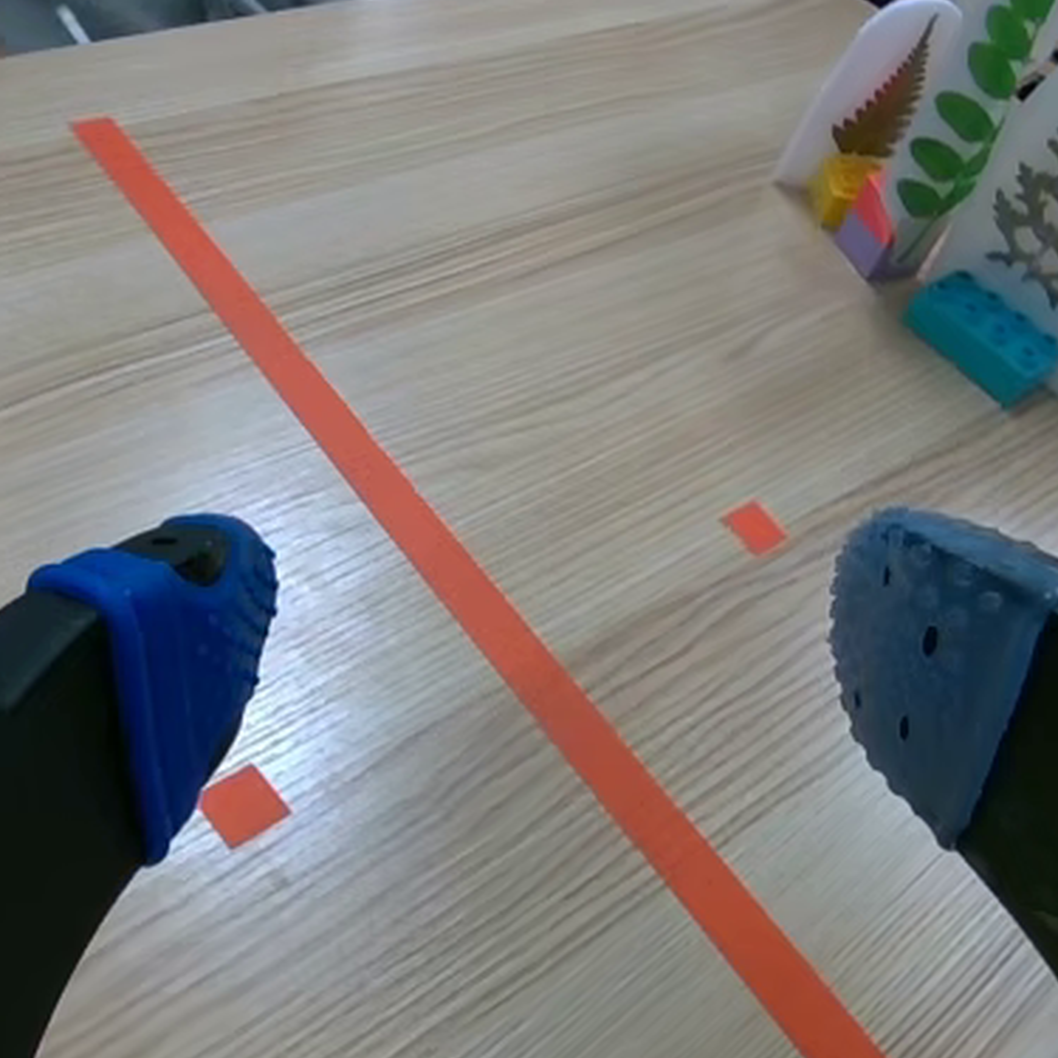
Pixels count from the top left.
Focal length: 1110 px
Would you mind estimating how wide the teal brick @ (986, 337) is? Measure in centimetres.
3.7 cm
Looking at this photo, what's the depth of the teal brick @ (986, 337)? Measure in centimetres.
49.6 cm
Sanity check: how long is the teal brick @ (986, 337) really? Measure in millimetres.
71 mm
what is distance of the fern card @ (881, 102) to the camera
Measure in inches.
20.7 in
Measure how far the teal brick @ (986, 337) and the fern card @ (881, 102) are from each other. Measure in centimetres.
12.6 cm
